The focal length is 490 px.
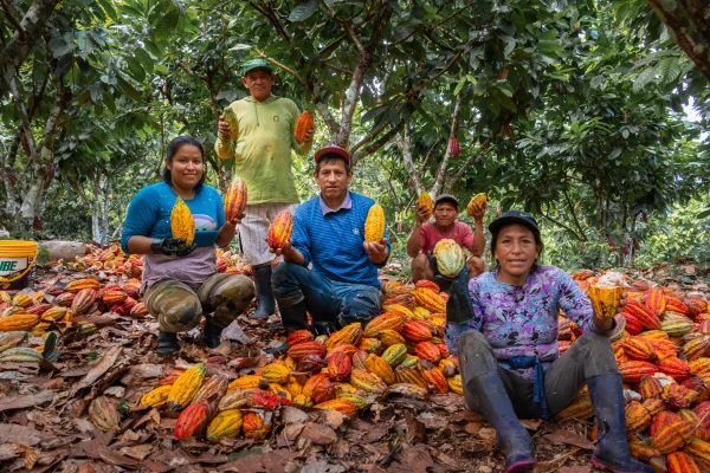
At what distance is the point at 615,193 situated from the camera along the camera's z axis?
22.9 feet

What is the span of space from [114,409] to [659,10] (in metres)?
2.14

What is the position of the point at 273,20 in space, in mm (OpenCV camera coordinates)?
(-479, -1276, 2916)

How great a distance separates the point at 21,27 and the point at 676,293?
161 inches

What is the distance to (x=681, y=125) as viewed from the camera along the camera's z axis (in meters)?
6.03

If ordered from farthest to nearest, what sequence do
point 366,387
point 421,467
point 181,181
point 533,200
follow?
point 533,200 > point 181,181 > point 366,387 > point 421,467

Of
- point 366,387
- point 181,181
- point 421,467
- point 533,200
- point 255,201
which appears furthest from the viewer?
point 533,200

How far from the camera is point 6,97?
4613 millimetres

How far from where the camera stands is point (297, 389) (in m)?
2.21

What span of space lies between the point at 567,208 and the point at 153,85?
698 centimetres

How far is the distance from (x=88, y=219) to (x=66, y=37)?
12.8m

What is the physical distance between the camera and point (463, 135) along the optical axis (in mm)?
4719

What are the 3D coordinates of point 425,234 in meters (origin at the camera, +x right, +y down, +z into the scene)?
(0.60, -0.02, 4.19)

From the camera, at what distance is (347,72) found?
132 inches

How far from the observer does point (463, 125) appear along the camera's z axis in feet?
16.3

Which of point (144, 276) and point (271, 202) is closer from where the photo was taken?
point (144, 276)

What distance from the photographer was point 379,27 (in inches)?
116

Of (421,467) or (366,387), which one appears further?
(366,387)

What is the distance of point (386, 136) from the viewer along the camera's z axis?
3.42 metres

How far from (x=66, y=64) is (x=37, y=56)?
821mm

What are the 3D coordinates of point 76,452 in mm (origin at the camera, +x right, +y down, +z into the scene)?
(-931, 722, 1648)

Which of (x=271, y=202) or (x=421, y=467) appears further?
(x=271, y=202)

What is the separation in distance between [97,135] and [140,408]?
4.48 m
